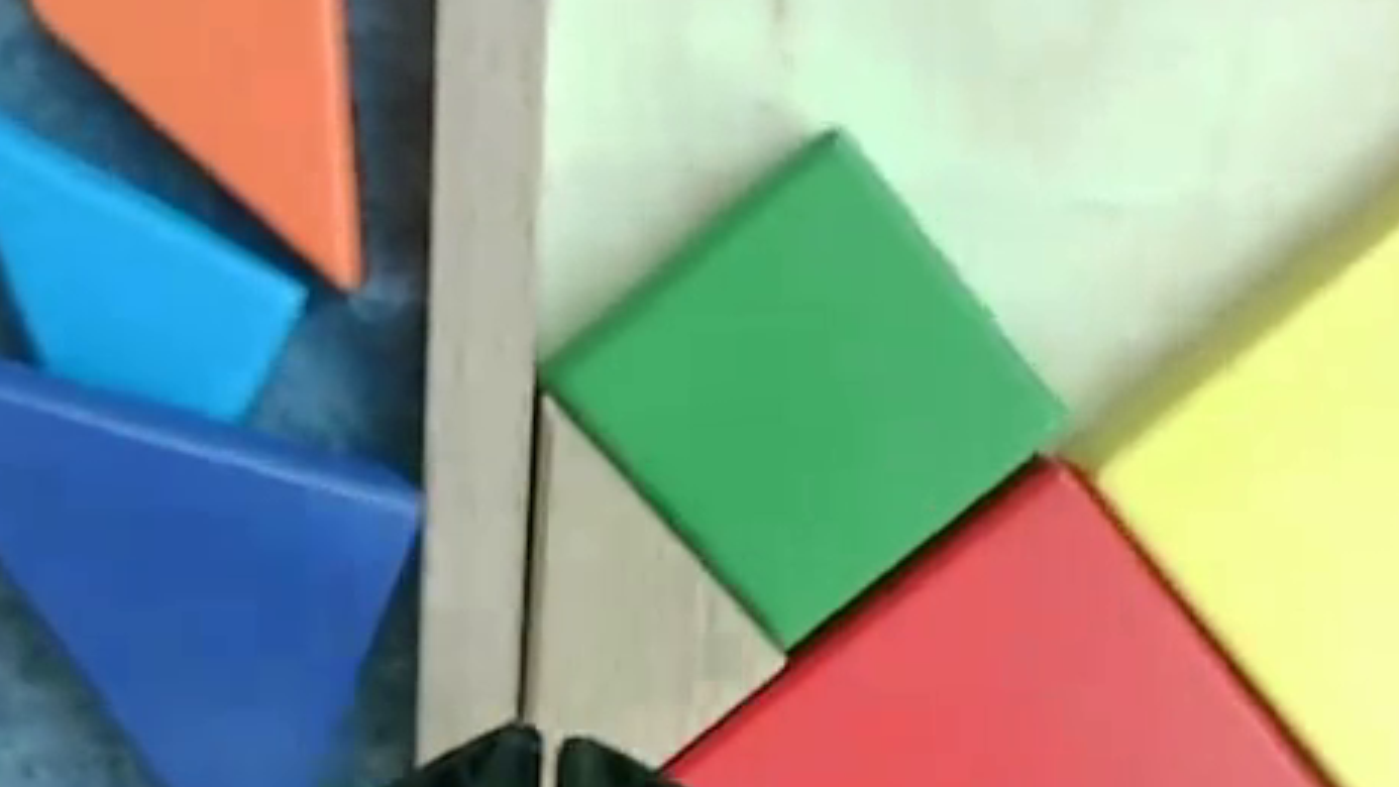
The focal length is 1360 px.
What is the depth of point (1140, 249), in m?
0.131
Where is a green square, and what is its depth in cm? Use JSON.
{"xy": [800, 376], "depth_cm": 12.3}
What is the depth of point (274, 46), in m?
0.115
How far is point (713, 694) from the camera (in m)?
0.132
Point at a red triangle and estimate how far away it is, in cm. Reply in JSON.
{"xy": [1049, 755], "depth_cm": 13.4}
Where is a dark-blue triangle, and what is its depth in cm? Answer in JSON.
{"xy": [162, 555], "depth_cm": 11.8}
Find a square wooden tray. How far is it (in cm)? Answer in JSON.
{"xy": [479, 243], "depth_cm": 12.1}
